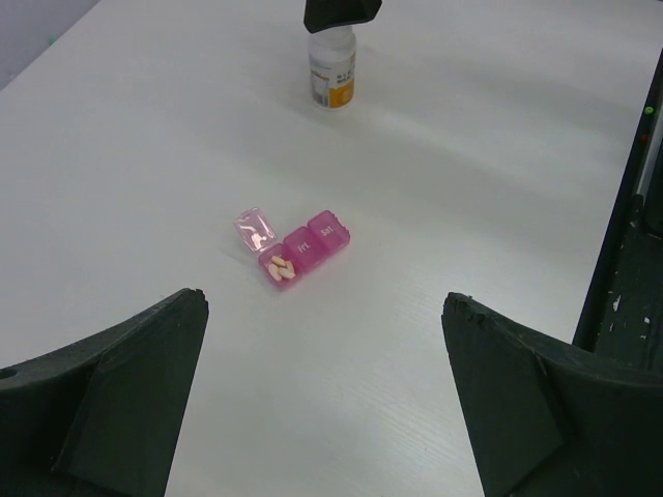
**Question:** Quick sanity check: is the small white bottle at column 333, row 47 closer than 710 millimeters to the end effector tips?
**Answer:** Yes.

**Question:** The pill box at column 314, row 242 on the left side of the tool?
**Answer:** Yes.

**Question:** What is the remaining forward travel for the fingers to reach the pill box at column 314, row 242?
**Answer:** 17 centimeters.

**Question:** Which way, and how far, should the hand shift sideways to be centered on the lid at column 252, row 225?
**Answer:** 7 centimeters left.

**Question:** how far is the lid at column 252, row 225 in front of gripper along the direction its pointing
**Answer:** 18 centimeters.

